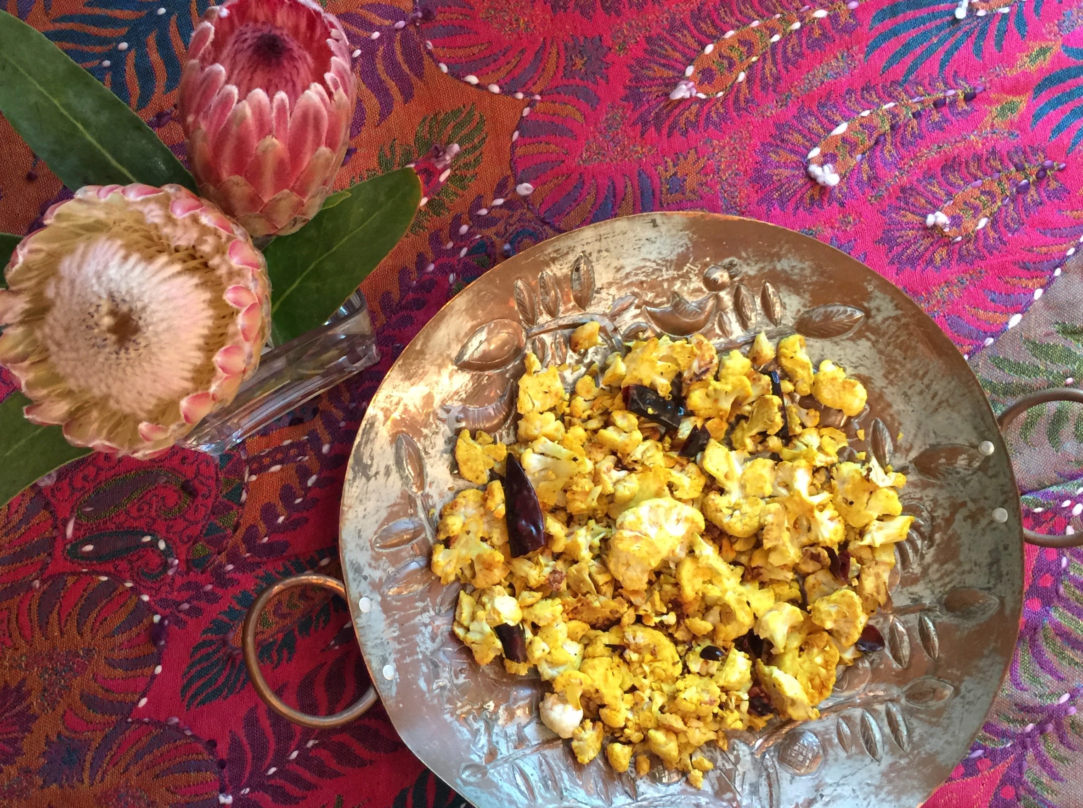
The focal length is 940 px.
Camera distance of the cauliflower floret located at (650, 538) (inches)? Roughly 15.6in
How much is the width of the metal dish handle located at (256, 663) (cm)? Roughly 6.5cm
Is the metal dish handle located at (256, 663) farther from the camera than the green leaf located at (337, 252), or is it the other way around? The metal dish handle
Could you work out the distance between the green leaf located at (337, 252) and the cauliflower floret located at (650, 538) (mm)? Roughly 178mm
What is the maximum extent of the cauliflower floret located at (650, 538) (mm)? Roughly 43mm
